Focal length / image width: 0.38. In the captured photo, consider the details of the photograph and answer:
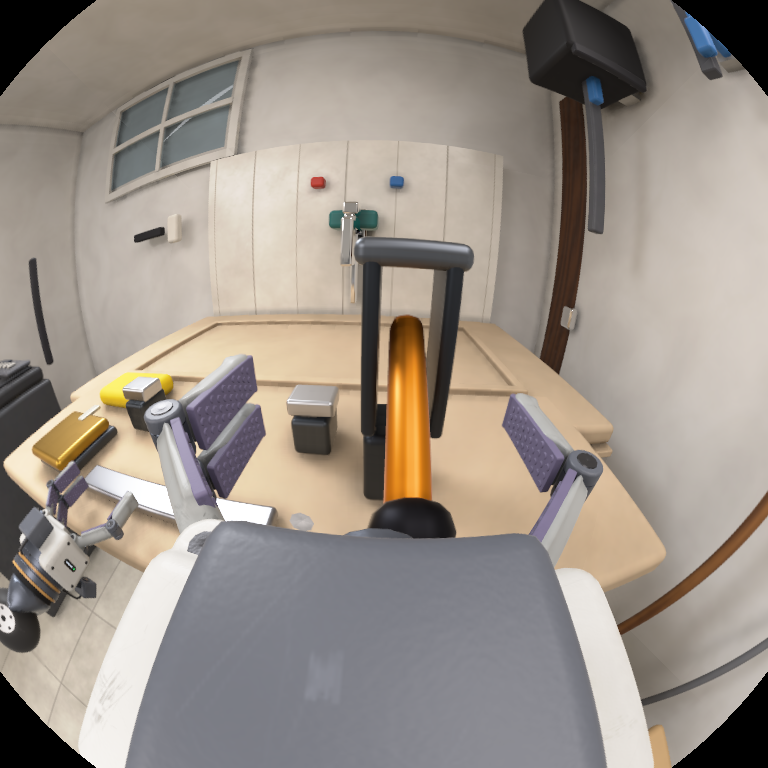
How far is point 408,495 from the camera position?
179mm

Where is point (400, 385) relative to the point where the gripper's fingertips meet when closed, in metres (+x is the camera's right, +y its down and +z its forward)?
(0.014, -0.008, 0.097)

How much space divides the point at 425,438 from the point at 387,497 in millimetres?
51

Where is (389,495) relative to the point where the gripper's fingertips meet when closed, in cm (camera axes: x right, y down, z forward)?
(0.4, 6.6, 5.2)

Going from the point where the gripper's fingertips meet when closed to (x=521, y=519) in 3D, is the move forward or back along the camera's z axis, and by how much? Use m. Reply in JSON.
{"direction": "forward", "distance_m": 0.171}

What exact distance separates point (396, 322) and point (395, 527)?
18.9 cm

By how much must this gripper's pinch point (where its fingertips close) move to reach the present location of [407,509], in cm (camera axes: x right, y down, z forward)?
(1.4, 6.0, 1.7)

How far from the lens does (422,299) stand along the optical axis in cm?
127.2

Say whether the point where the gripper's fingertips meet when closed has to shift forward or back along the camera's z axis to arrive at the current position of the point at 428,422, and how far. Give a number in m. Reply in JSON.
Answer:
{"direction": "forward", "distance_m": 0.086}

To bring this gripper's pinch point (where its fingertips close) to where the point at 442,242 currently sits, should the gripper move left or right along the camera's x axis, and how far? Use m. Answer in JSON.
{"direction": "right", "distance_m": 0.047}

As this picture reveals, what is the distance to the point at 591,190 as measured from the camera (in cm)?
60.0

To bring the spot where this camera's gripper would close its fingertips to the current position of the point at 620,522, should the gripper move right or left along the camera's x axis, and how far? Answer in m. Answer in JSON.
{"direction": "right", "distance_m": 0.326}

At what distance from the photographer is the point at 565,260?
1.107 metres

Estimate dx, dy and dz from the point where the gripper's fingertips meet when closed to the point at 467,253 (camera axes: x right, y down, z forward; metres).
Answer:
(0.067, -0.114, 0.076)

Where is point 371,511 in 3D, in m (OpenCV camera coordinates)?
(-0.015, 0.151, 0.320)

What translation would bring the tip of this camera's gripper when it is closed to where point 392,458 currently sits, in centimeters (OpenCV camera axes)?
(0.7, 4.3, 6.6)

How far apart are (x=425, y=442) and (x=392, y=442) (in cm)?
2.4

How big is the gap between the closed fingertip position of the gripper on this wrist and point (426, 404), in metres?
0.100

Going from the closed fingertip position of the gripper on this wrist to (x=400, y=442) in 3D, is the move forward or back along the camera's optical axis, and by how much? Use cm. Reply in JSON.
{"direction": "forward", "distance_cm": 7.0}

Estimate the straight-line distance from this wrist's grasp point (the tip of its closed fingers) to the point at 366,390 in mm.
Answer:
133
